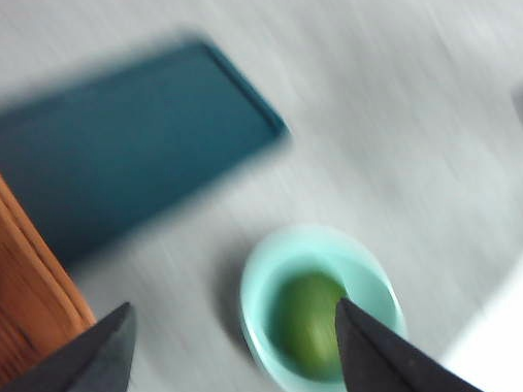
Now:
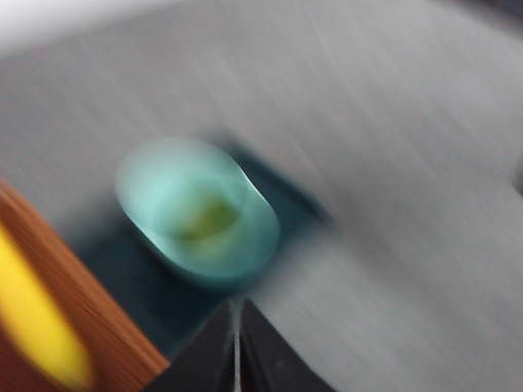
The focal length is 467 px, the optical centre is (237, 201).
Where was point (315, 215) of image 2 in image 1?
[278, 137]
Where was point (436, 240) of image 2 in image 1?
[395, 186]
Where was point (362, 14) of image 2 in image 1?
out of view
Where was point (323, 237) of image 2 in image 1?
[281, 165]
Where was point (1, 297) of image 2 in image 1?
out of view
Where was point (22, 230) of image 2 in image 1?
out of view
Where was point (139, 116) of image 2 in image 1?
out of view
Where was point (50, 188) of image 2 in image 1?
out of view
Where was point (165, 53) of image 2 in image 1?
out of view
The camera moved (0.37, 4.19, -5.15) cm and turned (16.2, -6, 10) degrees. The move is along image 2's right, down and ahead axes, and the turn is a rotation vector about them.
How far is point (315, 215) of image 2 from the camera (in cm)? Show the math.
Same point in image 1: (278, 137)
Lens distortion: small
Corrected for the turn = (278, 137) rotated by (-16.2, 6, -10) degrees = (328, 259)
Parallax in y = 259 - 215 = 44 px
Pixels from centre = 259 - 201 = 58 px
Depth = (focal length × move down - pixels from centre × move ahead) / parallax = (467 × 4.19 - 58 × (-5.15)) / 44 = (1956.73 - (-298.7)) / 44 = 2255.43 / 44 = 51.3 cm
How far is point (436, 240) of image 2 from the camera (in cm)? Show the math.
Same point in image 1: (395, 186)
Lens distortion: small
Corrected for the turn = (395, 186) rotated by (-16.2, 6, -10) degrees = (463, 288)
Parallax in y = 288 - 240 = 48 px
Pixels from centre = 288 - 201 = 87 px
Depth = (focal length × move down - pixels from centre × move ahead) / parallax = (467 × 4.19 - 87 × (-5.15)) / 48 = (1956.73 - (-448.05)) / 48 = 2404.78 / 48 = 50.1 cm
